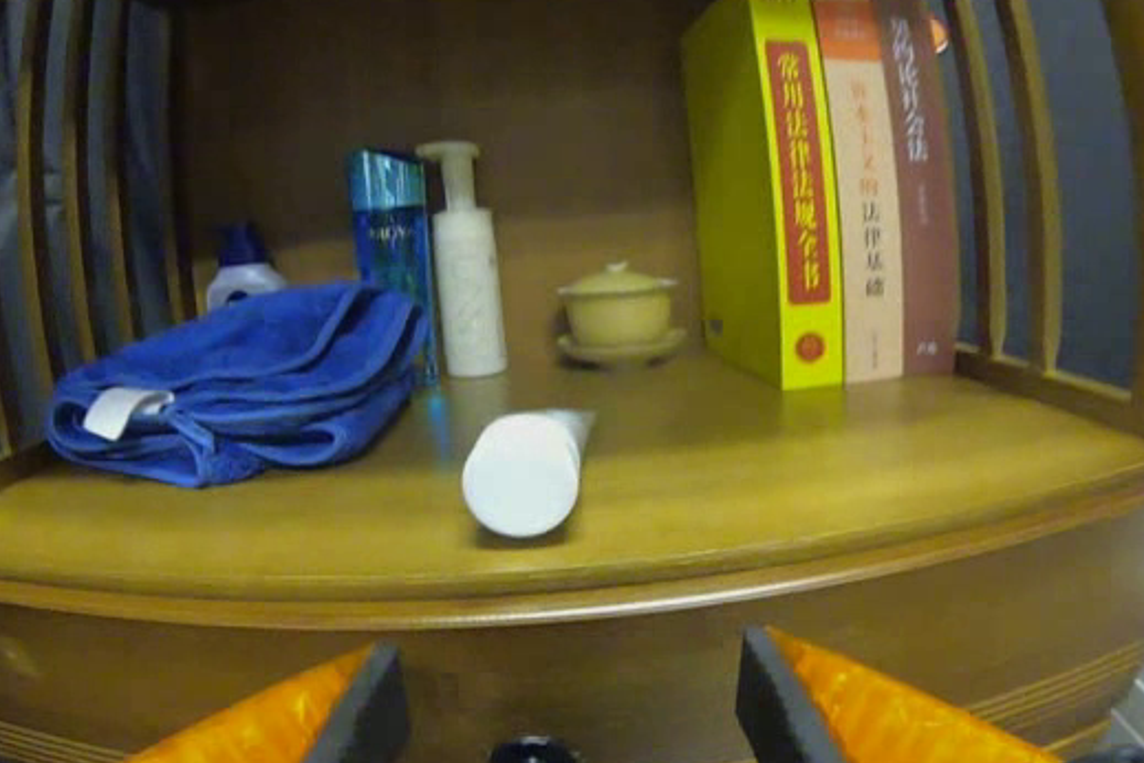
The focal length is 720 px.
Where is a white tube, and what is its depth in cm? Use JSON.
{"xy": [525, 473], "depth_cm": 23.8}
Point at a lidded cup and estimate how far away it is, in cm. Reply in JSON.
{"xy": [618, 312], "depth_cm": 49.4}
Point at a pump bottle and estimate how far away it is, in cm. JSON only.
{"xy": [466, 263], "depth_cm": 52.1}
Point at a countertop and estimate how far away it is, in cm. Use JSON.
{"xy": [878, 481], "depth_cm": 26.8}
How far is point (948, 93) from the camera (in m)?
0.376
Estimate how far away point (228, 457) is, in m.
0.313
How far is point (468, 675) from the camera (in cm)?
20.9
